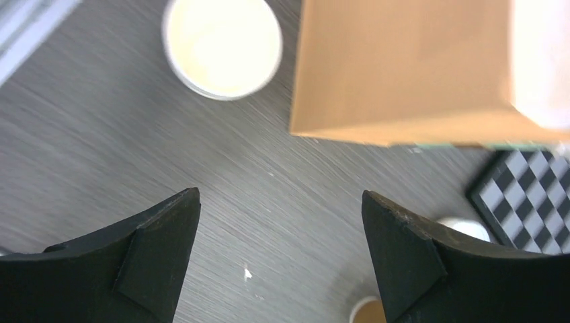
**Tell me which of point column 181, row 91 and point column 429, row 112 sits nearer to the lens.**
Between point column 181, row 91 and point column 429, row 112, the one more in the foreground is point column 429, row 112.

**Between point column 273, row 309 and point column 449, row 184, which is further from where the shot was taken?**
Depth comparison of point column 449, row 184 and point column 273, row 309: the farther is point column 449, row 184.

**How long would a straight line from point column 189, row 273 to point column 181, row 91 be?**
Point column 189, row 273 and point column 181, row 91 are 21.0 cm apart.

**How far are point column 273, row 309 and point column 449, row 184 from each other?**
The direct distance between point column 273, row 309 and point column 449, row 184 works out to 32.3 cm.

